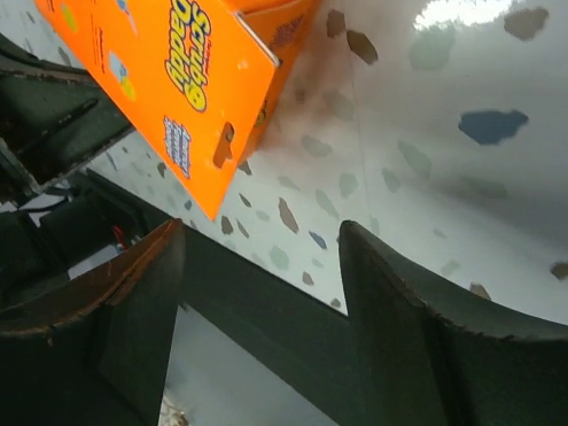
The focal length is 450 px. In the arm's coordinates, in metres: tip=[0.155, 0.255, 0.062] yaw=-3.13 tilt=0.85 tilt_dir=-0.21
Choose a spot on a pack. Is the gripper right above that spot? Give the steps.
Pack: pixel (164, 9)
Spot straight below the gripper: (361, 163)
Gap right in the picture ~ -0.055 m
Gap up in the picture ~ 0.056 m
Picture right, in the arm's axes = (cos(yaw), sin(yaw)) = (cos(-3.13), sin(-3.13)) = (-1.000, -0.012)
Picture up, in the arm's axes = (-sin(yaw), cos(yaw)) = (0.012, -1.000)
Move = gap right * picture right + gap up * picture up = -0.055 * (-1.000, -0.012) + 0.056 * (0.012, -1.000) = (0.056, -0.055) m
Goal = tip + move = (0.155, 0.255) + (0.056, -0.055) = (0.211, 0.200) m
Distance to move = sqrt(0.056**2 + (-0.055)**2) = 0.078 m
Lined up (within 0.02 m)? 0.078 >= 0.02, so no
